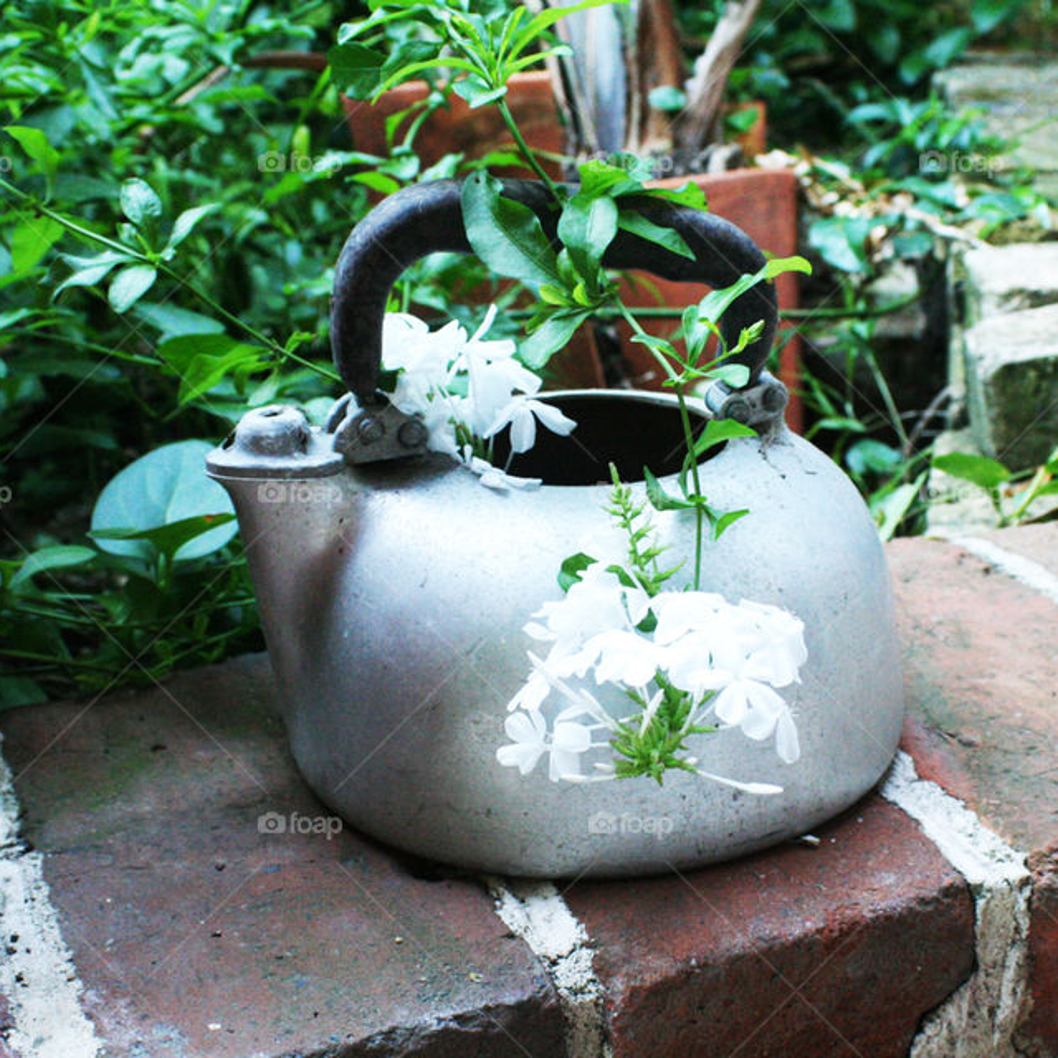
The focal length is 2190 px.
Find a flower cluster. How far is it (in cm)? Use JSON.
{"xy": [653, 676], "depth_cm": 71.8}
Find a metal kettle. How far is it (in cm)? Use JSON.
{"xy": [485, 562], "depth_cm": 76.2}
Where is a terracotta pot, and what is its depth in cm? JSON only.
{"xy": [544, 131], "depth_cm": 136.1}
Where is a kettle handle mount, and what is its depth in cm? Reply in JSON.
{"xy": [445, 233], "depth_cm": 76.6}
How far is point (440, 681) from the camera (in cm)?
76.0
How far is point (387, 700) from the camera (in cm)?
77.1
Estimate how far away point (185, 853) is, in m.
0.824
